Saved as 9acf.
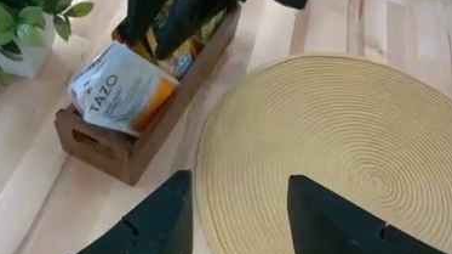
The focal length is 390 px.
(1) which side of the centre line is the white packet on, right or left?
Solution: Left
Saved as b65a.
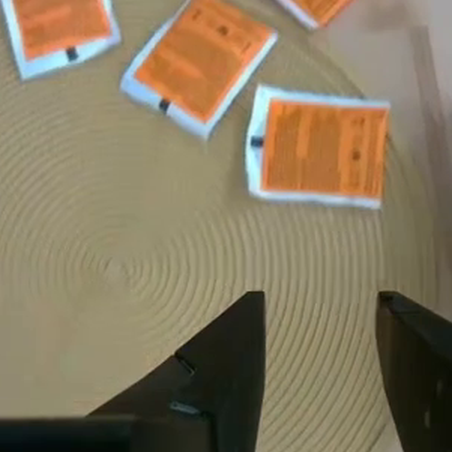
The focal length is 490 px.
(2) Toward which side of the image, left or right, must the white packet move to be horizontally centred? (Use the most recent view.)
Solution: Left
